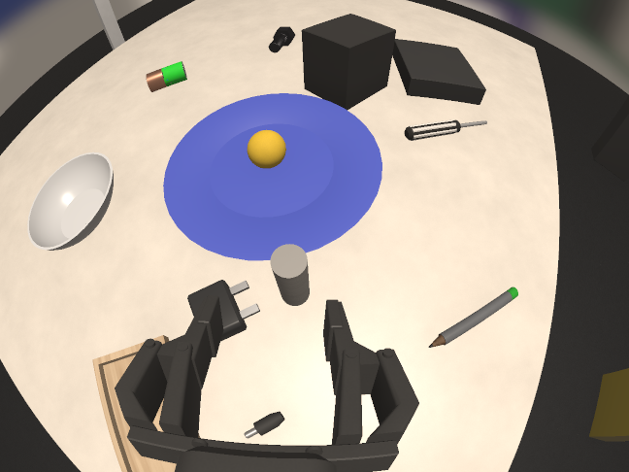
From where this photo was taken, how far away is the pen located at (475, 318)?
22.7 centimetres
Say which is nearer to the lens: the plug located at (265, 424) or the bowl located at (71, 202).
the plug
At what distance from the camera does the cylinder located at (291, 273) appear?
19.2 centimetres
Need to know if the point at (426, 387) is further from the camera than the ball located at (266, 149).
no
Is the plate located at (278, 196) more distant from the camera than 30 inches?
no
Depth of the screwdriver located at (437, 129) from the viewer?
33.0 centimetres
